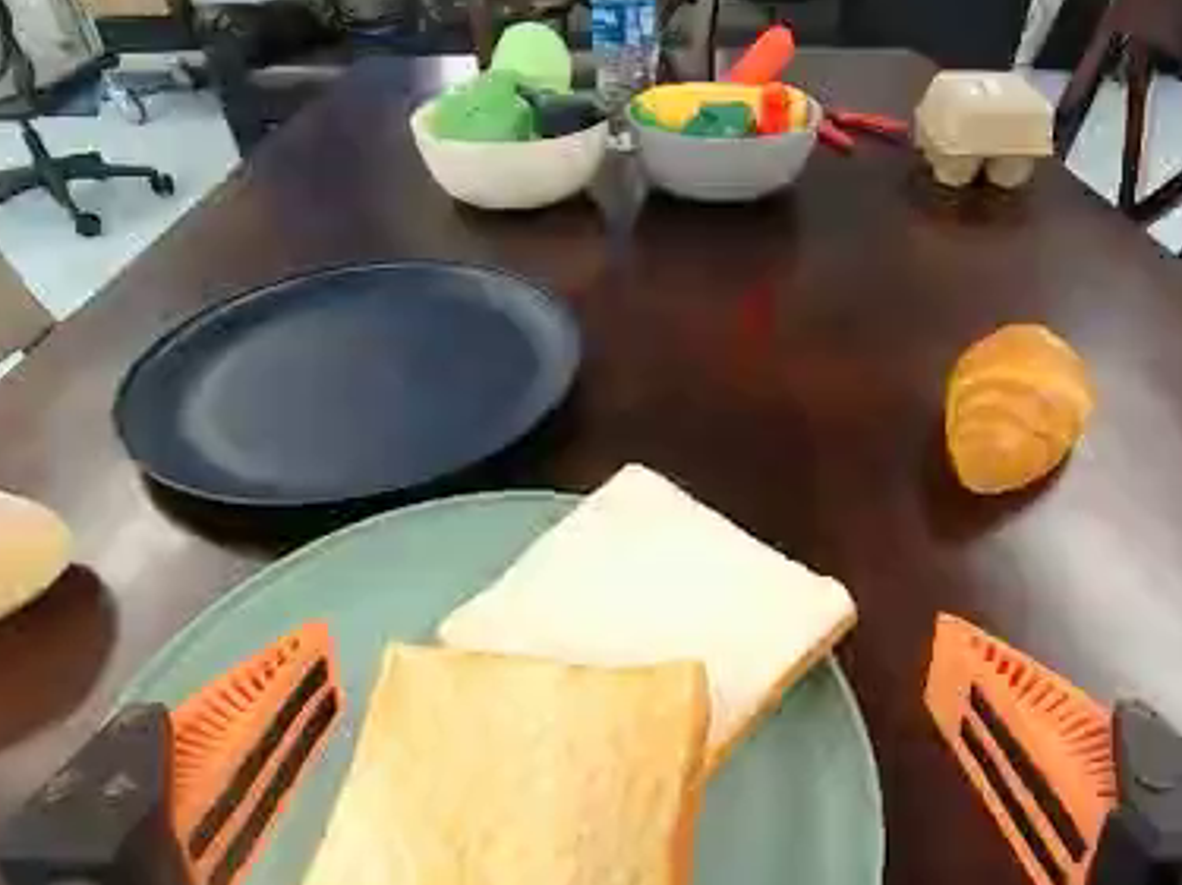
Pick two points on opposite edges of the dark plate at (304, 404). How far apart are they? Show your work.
Real span ≈ 24.8 cm
Opposite edges: (132, 461), (573, 317)
Apparent span = √((573 − 132)² + (461 − 317)²) = 464 px
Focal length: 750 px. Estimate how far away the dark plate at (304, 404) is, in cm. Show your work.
Depth = focal length × real span / apparent span = 750 × 24.8 / 464 = 40.1 cm
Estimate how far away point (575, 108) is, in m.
0.583
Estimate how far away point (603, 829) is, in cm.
20.8
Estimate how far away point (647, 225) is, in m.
0.612
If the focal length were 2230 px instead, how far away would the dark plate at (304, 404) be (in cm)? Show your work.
Depth = focal length × real span / apparent span = 2230 × 24.8 / 464 = 119.2 cm
